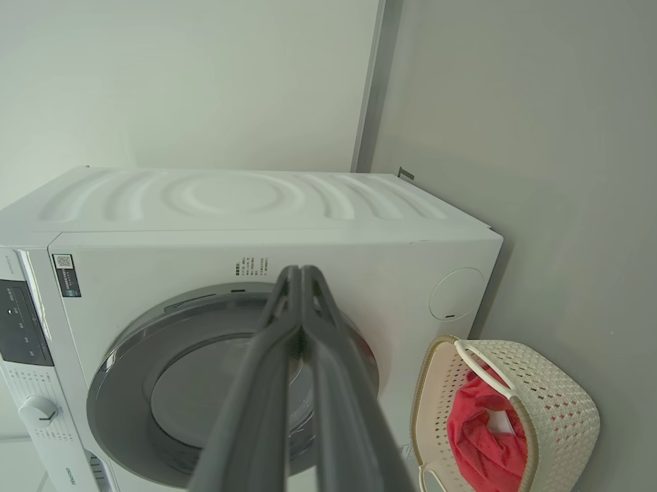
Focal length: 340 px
The 3D distance between the point at [41, 174] and the point at [20, 97] comes to 14.9 cm.
The point at [41, 174] sits 61.5 cm from the camera.
Seen from the camera, the point at [72, 294] lies at a depth of 31.0 cm.
The distance from the point at [72, 294] to the point at [473, 428] is 48.4 cm.
From the lens, the point at [144, 40] is about 58.0 cm away.
